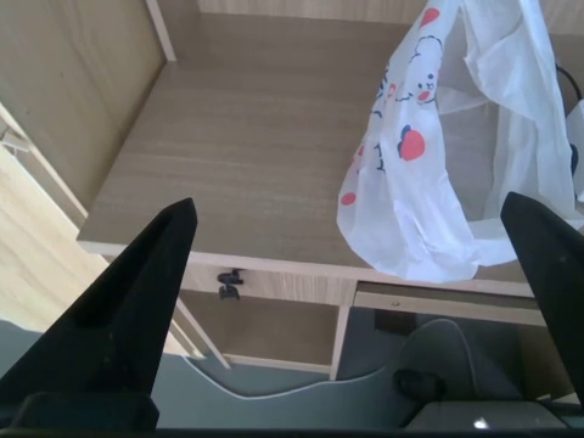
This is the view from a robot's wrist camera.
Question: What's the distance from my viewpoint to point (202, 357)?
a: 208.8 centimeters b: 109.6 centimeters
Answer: b

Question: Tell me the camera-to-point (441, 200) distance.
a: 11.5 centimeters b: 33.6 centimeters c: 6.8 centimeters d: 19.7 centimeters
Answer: b

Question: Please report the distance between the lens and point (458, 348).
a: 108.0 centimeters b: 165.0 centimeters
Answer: a

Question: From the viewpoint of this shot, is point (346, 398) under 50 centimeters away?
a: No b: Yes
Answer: a

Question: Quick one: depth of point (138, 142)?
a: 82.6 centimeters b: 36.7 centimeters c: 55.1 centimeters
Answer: c

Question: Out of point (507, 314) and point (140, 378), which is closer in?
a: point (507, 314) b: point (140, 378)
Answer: b

